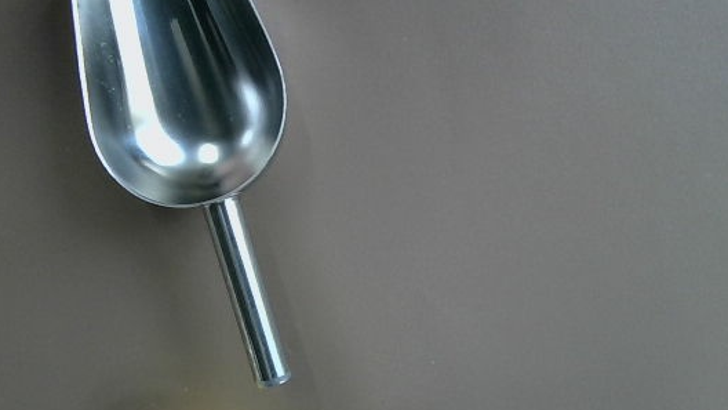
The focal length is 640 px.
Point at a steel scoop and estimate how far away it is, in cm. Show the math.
Pixel: (174, 65)
Endpoints: (102, 165), (280, 137)
Apparent size = sqrt((280 - 102)**2 + (165 - 137)**2) = 180 px
Actual size ~ 8.7 cm
Distance from the camera = focal length * actual size / apparent size = 640 * 8.7 / 180 = 30.9 cm
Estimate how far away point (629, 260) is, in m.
0.349
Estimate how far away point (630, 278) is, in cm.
35.2
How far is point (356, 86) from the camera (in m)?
0.334
